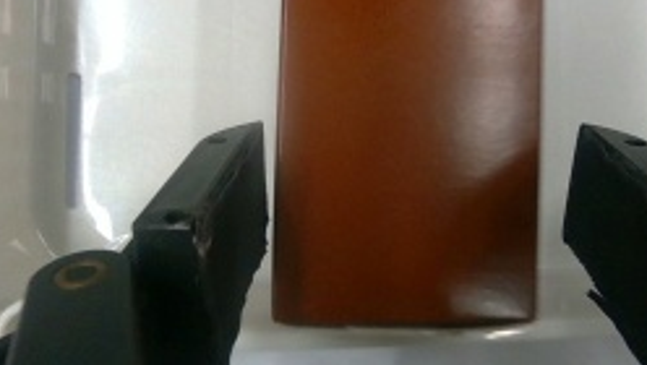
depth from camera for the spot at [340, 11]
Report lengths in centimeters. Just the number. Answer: 9.8
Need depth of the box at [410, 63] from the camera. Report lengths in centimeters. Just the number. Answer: 9.9
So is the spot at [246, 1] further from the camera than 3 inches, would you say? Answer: Yes.
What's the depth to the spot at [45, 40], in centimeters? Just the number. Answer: 14.7
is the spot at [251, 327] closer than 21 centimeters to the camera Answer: Yes.
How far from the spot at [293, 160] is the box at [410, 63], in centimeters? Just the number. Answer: 3.0
